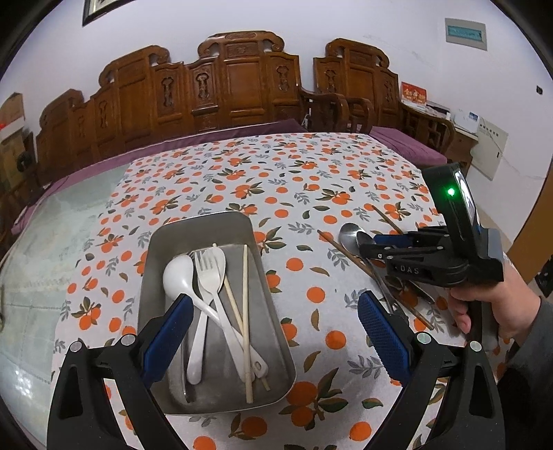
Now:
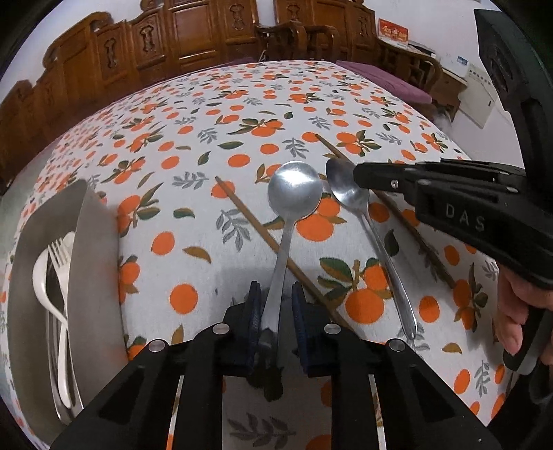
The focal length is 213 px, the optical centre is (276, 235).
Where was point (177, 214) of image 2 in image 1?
[300, 248]
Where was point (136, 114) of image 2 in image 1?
[224, 164]
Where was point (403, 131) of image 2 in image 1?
[424, 200]
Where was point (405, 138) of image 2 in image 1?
[426, 206]
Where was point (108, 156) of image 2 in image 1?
[213, 195]
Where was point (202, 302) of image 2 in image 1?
[328, 296]
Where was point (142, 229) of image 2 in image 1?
[275, 254]
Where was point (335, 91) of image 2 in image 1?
[377, 167]
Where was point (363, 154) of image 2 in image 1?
[400, 219]
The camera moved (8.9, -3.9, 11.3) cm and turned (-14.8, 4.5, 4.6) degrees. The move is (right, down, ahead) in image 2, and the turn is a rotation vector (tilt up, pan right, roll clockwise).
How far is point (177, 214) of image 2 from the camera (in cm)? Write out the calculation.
Match in image 1: (300, 248)
Lens distortion: too large to triangulate
Estimated depth ≈ 16.1 cm
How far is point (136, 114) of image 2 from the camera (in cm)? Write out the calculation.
Match in image 1: (224, 164)
Lens distortion: too large to triangulate
Estimated depth ≈ 29.0 cm
